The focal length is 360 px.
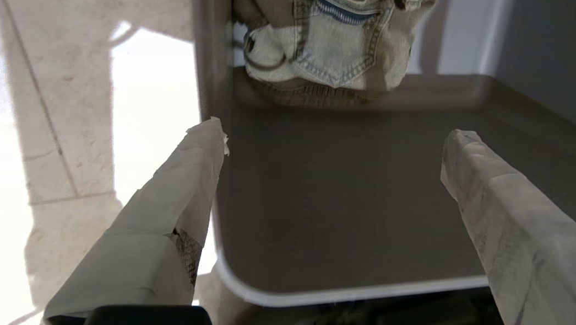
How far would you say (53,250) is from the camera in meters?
0.484

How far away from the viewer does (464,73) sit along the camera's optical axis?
1.430 ft

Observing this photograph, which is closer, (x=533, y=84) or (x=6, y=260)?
(x=533, y=84)

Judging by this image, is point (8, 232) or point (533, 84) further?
point (8, 232)

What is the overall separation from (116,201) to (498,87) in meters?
0.508

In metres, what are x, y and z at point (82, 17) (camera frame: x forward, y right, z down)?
(0.393, -0.226, -0.159)

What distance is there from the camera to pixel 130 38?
1.344 feet

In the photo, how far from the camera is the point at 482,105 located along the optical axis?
42.6 centimetres

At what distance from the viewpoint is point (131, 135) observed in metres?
0.448

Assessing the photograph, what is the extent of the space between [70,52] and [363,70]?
0.325 m

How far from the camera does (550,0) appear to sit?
1.193 ft

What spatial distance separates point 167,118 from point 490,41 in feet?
1.353

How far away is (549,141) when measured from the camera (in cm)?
33.1

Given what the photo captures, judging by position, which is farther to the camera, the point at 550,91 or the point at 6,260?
the point at 6,260

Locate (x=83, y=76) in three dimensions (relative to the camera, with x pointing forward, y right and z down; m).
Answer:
(0.414, -0.235, -0.098)

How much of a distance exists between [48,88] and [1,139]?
0.084 meters

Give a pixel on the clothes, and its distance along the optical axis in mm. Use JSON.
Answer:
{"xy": [337, 32], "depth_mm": 346}

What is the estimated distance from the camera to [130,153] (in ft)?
1.494
